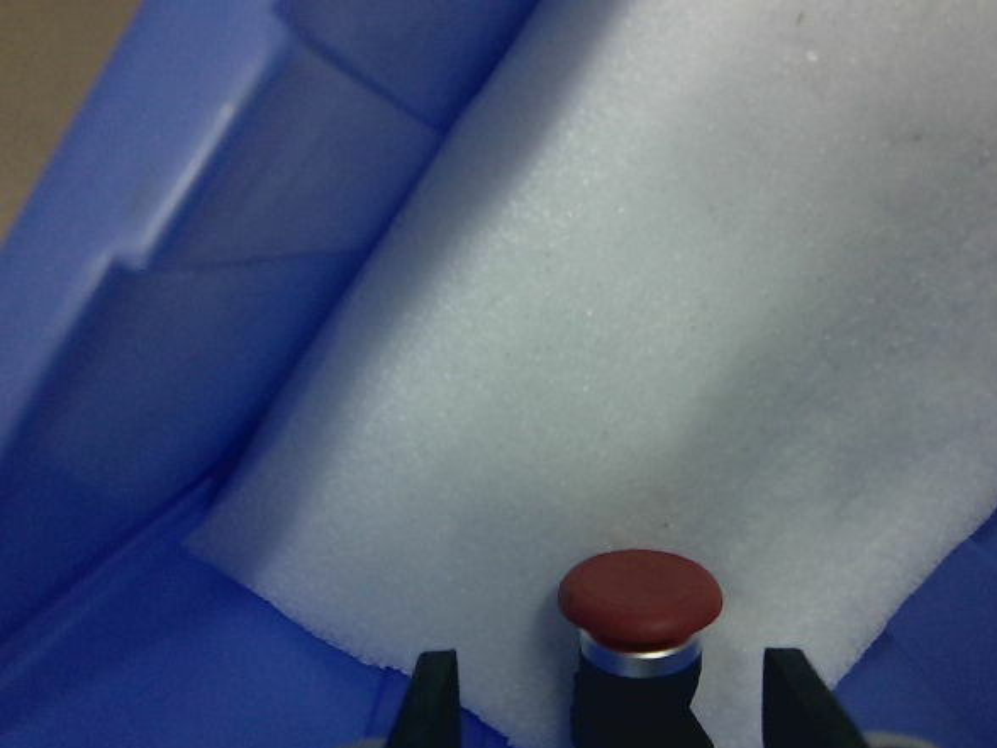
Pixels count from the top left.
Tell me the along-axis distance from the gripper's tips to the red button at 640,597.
Looks like 2.5 centimeters.

